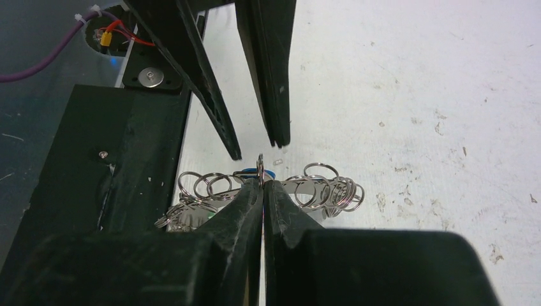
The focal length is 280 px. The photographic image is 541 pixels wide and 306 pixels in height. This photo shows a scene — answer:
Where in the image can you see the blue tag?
[272, 174]

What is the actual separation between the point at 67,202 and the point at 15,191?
0.177ft

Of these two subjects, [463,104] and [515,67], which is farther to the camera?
[515,67]

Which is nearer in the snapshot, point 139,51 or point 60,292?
point 60,292

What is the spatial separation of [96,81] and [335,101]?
0.30m

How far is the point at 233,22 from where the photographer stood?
39.6 cm

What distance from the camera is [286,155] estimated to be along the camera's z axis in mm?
320

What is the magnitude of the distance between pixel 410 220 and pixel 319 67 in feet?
0.73

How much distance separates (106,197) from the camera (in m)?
0.28

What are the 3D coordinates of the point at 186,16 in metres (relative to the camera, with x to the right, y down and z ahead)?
(-0.028, -0.046, 0.093)

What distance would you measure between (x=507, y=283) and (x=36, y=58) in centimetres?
59.6

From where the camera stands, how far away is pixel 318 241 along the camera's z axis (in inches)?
1.33

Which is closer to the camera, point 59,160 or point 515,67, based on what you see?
point 59,160

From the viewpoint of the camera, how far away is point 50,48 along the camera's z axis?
34.6 cm

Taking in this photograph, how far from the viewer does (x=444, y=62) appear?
40.8 centimetres

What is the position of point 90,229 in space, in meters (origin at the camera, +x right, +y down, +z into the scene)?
(-0.173, 0.074, 0.266)

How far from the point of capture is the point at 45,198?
273mm

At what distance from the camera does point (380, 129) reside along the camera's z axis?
1.141 ft
